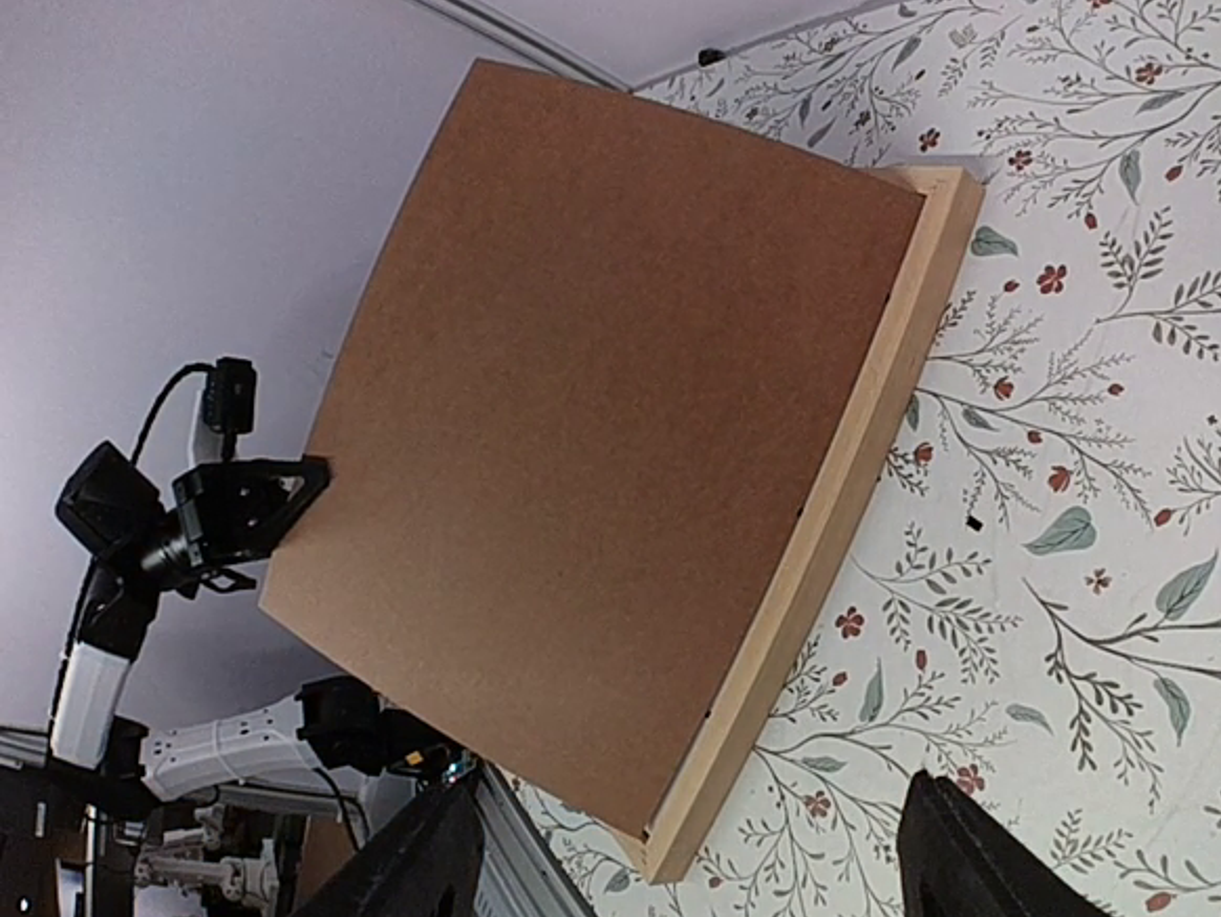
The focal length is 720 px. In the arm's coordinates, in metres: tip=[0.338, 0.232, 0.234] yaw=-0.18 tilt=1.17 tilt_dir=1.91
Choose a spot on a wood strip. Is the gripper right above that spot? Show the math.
Wood strip: pixel (819, 546)
Spot straight below the gripper: (1128, 761)
Error right in the picture ~ -0.129 m
Error up in the picture ~ 0.129 m
Picture right, in the arm's axes = (cos(yaw), sin(yaw)) = (cos(-0.18), sin(-0.18)) = (0.984, -0.179)
Picture up, in the arm's axes = (-sin(yaw), cos(yaw)) = (0.179, 0.984)
Move = error right * picture right + error up * picture up = -0.129 * (0.984, -0.179) + 0.129 * (0.179, 0.984) = (-0.104, 0.150) m
Target = tip + move = (0.338, 0.232) + (-0.104, 0.150) = (0.234, 0.382) m
Length of the move = sqrt((-0.104)**2 + 0.150**2) = 0.183 m
Lined up (within 0.02 m)? 0.183 >= 0.02, so no
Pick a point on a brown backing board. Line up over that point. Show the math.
Brown backing board: pixel (603, 355)
Spot straight below the gripper: (1128, 761)
Error right in the picture ~ -0.185 m
Error up in the picture ~ 0.235 m
Picture right, in the arm's axes = (cos(yaw), sin(yaw)) = (cos(-0.18), sin(-0.18)) = (0.984, -0.179)
Picture up, in the arm's axes = (-sin(yaw), cos(yaw)) = (0.179, 0.984)
Move = error right * picture right + error up * picture up = -0.185 * (0.984, -0.179) + 0.235 * (0.179, 0.984) = (-0.140, 0.264) m
Target = tip + move = (0.338, 0.232) + (-0.140, 0.264) = (0.198, 0.496) m
Length of the move = sqrt((-0.140)**2 + 0.264**2) = 0.299 m
Lined up already (within 0.02 m)? 0.299 >= 0.02, so no
